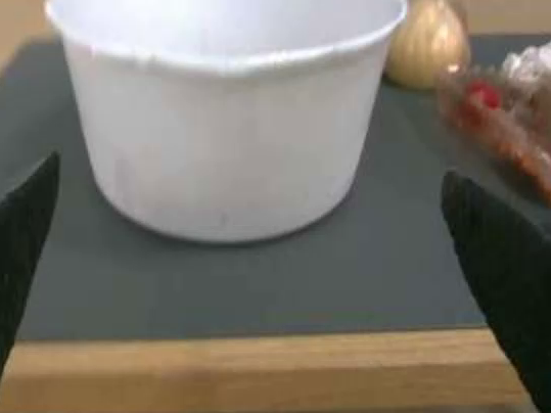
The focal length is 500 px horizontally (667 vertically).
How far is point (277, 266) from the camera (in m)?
0.29
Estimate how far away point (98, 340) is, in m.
0.25
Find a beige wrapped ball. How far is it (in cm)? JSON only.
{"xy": [427, 41], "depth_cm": 45.2}
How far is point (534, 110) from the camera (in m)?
0.40
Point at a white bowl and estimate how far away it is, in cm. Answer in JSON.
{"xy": [227, 92], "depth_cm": 25.0}
